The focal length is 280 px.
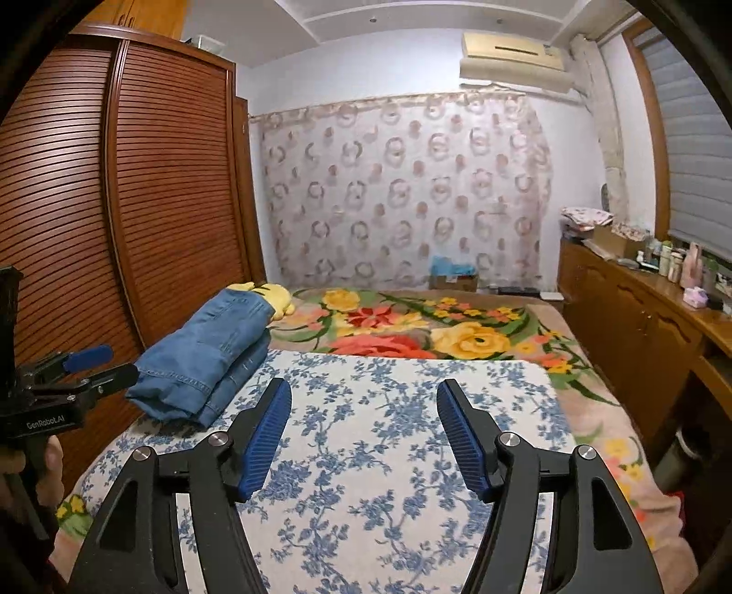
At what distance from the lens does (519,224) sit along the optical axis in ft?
5.77

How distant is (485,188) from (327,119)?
1260 mm

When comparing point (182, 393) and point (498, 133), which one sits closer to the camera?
point (182, 393)

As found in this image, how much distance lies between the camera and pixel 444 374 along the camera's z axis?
423 mm

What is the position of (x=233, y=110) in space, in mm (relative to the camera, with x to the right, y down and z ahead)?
(-633, -999, 1024)

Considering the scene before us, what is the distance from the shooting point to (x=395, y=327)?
1165 mm

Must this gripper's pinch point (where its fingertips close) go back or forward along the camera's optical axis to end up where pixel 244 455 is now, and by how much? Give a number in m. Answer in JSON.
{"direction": "back", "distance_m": 0.055}

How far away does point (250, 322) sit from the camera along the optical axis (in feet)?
1.51

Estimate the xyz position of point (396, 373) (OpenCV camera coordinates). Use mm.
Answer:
(53, 91, 441)

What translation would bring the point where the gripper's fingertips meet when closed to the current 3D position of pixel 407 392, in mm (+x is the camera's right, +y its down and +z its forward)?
(63, 74, 269)

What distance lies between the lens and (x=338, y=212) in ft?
6.71

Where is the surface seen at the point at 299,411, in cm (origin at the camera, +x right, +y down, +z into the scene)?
(-8.7, 13.3, 37.5)

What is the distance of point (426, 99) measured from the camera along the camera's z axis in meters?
1.58

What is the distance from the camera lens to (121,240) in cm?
63.5

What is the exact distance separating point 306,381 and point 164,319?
29.40 inches

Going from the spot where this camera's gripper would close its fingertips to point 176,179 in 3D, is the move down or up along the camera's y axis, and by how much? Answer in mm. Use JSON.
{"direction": "up", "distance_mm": 548}

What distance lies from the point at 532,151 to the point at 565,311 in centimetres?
118.5

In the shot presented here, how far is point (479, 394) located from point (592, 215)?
188.2 cm

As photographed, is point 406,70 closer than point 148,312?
No

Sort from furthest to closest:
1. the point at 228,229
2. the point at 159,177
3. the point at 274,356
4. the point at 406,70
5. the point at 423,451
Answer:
the point at 406,70 → the point at 228,229 → the point at 159,177 → the point at 274,356 → the point at 423,451

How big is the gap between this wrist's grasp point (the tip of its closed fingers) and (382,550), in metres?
0.19

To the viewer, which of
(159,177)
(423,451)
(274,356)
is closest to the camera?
(423,451)

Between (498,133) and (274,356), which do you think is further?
(498,133)

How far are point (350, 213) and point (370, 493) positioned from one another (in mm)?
2015

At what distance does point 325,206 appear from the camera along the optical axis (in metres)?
2.05

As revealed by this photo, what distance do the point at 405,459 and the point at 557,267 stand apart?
7.096 ft

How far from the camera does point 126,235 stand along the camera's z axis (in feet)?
2.13
